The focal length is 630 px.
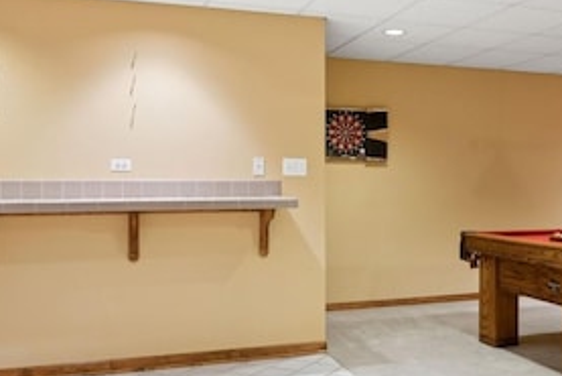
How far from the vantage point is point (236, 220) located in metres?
4.61

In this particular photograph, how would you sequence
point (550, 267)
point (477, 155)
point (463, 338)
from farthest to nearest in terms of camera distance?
point (477, 155), point (463, 338), point (550, 267)

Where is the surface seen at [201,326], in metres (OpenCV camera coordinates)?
(-0.54, 0.97, 4.58)

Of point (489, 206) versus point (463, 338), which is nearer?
point (463, 338)

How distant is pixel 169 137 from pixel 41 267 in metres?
1.18

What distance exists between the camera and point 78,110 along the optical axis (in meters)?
4.40

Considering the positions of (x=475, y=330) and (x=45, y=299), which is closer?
(x=45, y=299)

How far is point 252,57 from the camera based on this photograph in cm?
466

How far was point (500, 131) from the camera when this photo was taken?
680 centimetres

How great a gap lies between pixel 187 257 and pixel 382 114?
9.14ft

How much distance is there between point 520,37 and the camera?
5.17 metres

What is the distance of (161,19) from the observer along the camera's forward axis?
4.50 meters

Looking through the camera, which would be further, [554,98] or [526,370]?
[554,98]

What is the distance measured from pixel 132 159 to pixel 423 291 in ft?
11.7

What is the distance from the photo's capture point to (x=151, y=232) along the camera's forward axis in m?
4.48

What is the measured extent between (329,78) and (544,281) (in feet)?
10.0

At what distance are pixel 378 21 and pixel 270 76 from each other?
957 millimetres

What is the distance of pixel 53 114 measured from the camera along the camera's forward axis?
14.3ft

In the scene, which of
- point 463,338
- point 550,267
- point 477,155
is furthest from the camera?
point 477,155

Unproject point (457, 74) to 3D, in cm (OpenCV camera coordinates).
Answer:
(194, -124, 664)

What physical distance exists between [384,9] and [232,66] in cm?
118

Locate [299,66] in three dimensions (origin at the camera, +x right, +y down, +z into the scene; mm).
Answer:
(153, -926, 4742)

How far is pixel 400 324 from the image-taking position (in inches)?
223
